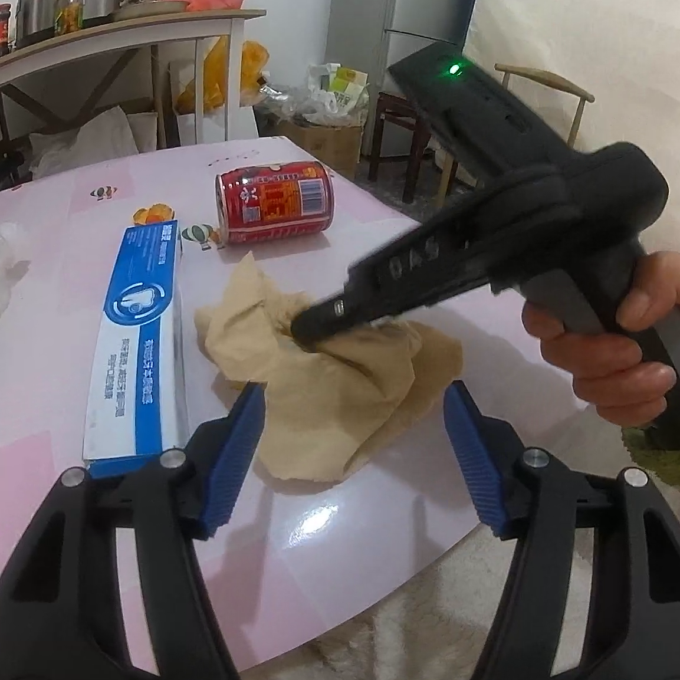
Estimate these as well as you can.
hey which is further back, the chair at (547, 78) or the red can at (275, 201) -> the chair
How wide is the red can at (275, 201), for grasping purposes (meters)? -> 0.06 m
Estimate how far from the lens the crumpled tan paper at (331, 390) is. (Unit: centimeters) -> 17 cm
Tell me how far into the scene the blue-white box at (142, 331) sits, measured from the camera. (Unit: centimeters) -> 16 cm
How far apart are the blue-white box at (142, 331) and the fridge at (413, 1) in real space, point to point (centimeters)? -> 193 cm
